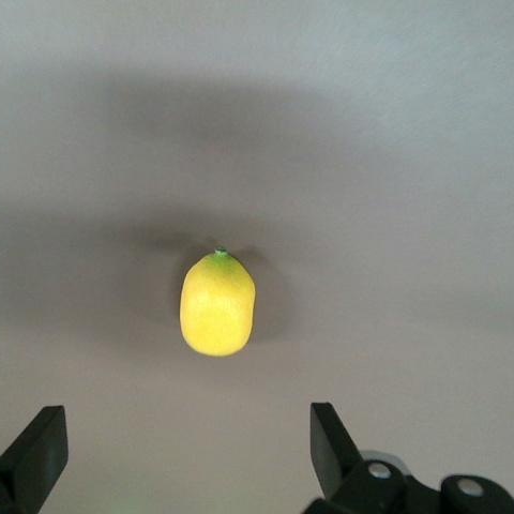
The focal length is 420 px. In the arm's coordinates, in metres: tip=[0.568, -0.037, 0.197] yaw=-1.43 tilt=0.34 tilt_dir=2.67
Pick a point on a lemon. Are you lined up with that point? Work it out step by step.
Lemon: at (217, 295)
Where the gripper would land: (246, 243)
Offset right in the picture ≈ -0.013 m
Offset up in the picture ≈ -0.018 m
Picture right, in the arm's axes = (cos(yaw), sin(yaw)) = (cos(-1.43), sin(-1.43)) = (0.140, -0.990)
Picture up, in the arm's axes = (-sin(yaw), cos(yaw)) = (0.990, 0.140)
Move = offset right × picture right + offset up × picture up = -0.013 × (0.140, -0.990) + (-0.018) × (0.990, 0.140) = (-0.020, 0.010) m
Target = tip + move = (0.568, -0.037) + (-0.020, 0.010) = (0.548, -0.027) m
Length of the move = √((-0.020)² + 0.010²) = 0.022 m
Lined up (within 0.02 m)? 0.022 ≥ 0.02, so no
